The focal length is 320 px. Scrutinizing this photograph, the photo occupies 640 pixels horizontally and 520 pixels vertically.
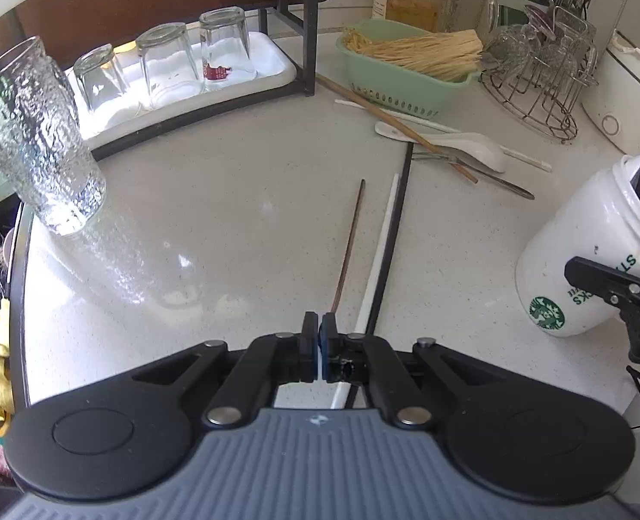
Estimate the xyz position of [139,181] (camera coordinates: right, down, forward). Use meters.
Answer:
(-0.163, -0.069, 0.251)

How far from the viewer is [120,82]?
10.56 inches

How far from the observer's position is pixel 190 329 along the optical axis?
196mm

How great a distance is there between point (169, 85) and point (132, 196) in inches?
5.58

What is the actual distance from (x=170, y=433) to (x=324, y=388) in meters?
0.14

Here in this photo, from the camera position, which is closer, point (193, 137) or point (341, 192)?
point (341, 192)

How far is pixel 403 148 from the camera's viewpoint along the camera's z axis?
0.28 meters

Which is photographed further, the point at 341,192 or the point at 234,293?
the point at 341,192

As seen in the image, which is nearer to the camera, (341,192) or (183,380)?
(183,380)

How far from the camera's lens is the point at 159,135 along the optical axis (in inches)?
10.99

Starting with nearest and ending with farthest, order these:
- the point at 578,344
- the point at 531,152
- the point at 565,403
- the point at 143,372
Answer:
1. the point at 565,403
2. the point at 143,372
3. the point at 578,344
4. the point at 531,152

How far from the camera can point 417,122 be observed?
11.88 inches

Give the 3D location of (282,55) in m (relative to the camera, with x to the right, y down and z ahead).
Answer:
(-0.044, -0.236, 0.318)

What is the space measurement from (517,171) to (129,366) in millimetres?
386

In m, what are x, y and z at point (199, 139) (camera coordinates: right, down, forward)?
(-0.115, -0.114, 0.277)

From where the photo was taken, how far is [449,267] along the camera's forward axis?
227mm

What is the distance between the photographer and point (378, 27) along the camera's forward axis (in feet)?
1.02

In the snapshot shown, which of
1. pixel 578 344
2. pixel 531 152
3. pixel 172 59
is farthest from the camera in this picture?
pixel 531 152

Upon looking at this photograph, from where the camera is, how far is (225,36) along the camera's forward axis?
0.860 ft

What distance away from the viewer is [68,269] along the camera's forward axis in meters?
0.21

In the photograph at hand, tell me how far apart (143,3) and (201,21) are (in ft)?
0.24

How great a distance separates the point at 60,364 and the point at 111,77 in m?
0.29

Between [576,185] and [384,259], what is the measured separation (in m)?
0.28
